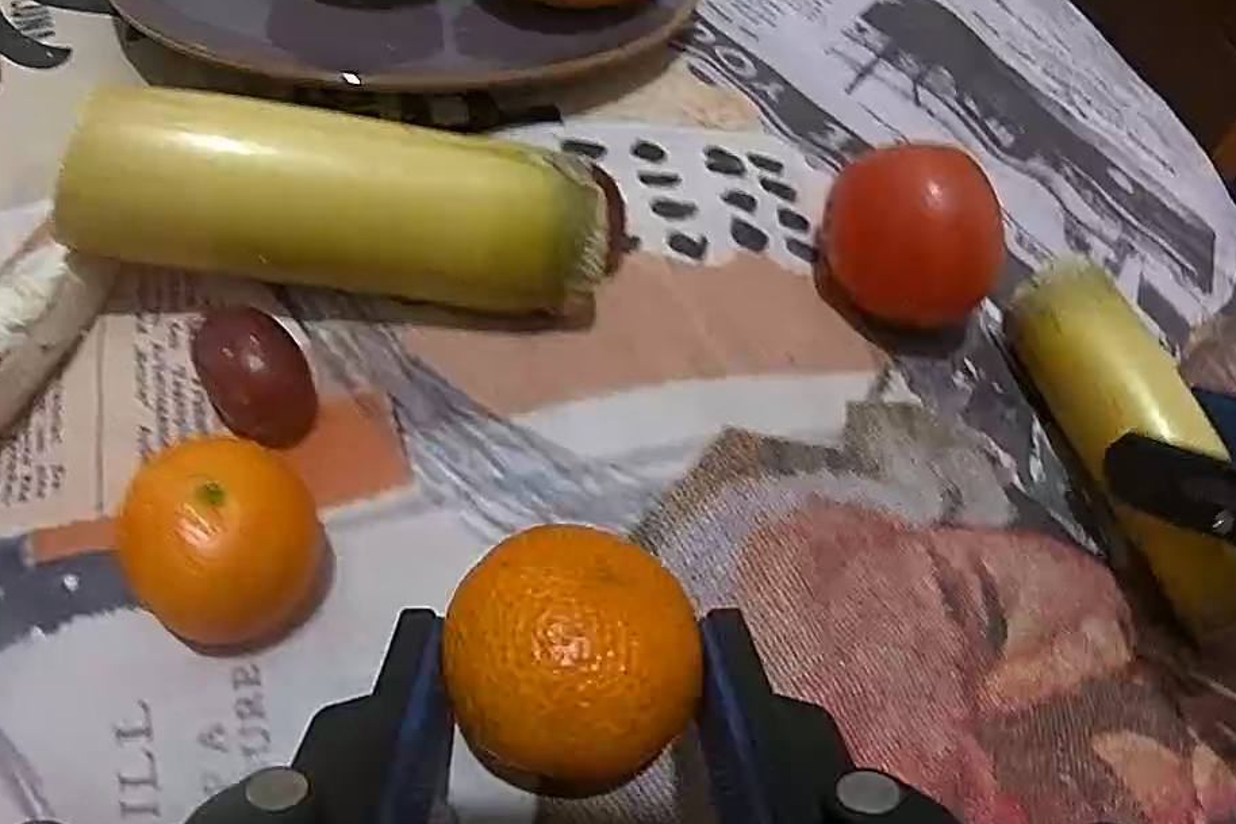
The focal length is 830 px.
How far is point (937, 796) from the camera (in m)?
0.129
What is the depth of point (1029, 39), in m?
0.302
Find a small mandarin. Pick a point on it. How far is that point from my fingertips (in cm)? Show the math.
Where the fingertips would meet: pixel (575, 638), depth ≈ 13.1 cm
Small mandarin: pixel (572, 674), depth ≈ 9.8 cm
Forward = object depth − fingertip depth = 9.8 − 13.1 = -3.3 cm
Right of the fingertips ≈ 0.0 cm
Down from the fingertips ≈ -0.4 cm
Distance = √(forward² + right² + down²) = √((-3.3)² + 0.0² + (-0.4)²) = 3.3 cm
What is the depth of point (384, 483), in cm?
14.9
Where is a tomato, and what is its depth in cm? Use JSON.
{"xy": [912, 232], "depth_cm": 17.4}
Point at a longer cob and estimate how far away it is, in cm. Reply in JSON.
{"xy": [331, 198], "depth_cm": 14.6}
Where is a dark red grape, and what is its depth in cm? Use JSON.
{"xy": [258, 374], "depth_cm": 14.4}
